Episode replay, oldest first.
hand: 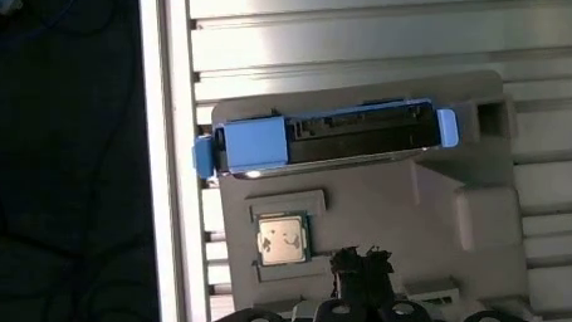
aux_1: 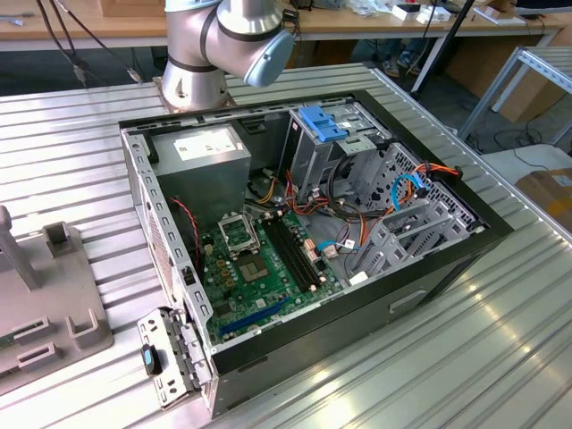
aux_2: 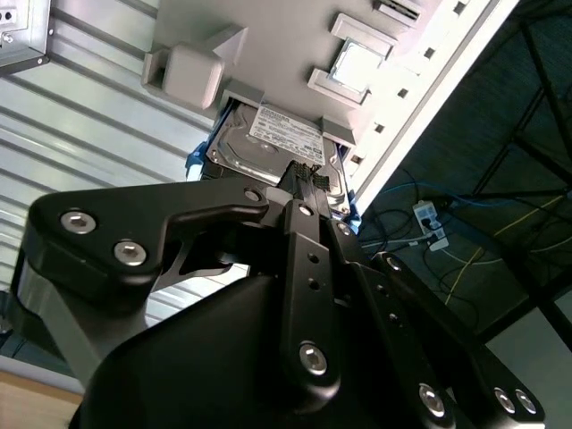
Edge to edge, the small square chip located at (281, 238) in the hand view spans 36mm.
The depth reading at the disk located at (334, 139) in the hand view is 218mm.
